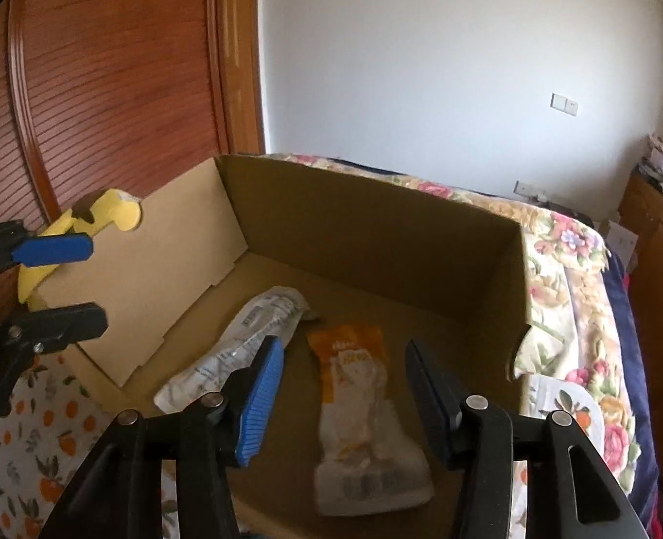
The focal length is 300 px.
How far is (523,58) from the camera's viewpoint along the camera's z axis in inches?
41.19

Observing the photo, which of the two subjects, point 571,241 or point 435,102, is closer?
point 571,241

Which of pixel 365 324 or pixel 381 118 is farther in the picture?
pixel 381 118

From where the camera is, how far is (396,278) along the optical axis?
276mm

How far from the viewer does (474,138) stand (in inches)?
58.34

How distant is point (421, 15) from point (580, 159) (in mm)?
1225

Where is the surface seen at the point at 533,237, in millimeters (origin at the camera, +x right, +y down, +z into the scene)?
(667, -105, 825)

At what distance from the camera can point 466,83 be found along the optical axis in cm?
129.6

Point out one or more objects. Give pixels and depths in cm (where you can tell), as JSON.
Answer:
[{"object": "reddish wooden slatted door", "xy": [98, 89]}, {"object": "barcode", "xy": [361, 482], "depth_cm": 14.6}, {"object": "flower-patterned bed cover", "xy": [569, 246], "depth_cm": 77.2}]

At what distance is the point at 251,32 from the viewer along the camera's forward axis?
1.444 meters

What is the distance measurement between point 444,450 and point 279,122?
2.215 m

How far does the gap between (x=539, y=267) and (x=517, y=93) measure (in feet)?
3.748

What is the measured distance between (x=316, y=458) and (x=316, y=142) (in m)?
2.025

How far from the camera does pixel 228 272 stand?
332 millimetres

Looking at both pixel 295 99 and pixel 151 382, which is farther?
pixel 295 99

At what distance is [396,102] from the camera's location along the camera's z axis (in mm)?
1547

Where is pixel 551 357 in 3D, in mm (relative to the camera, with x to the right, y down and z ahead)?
(476, 195, 501)

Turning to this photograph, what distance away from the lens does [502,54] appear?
109.0cm
